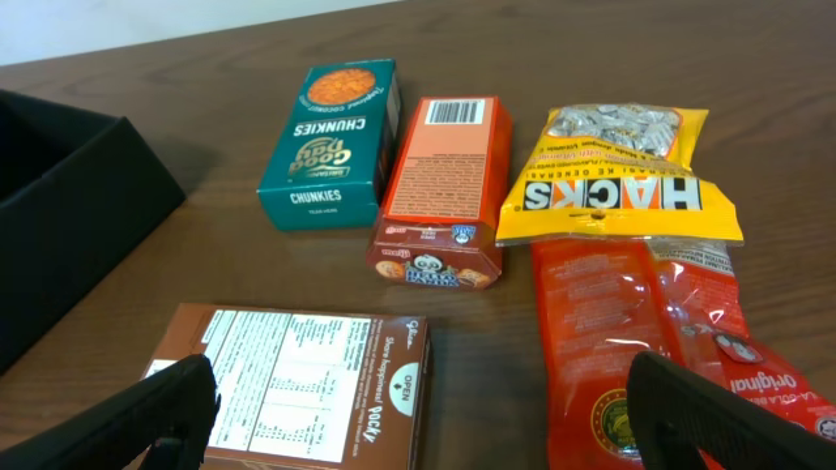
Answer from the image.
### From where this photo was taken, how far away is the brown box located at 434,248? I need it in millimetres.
232 mm

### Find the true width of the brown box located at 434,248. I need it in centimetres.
7.0 cm

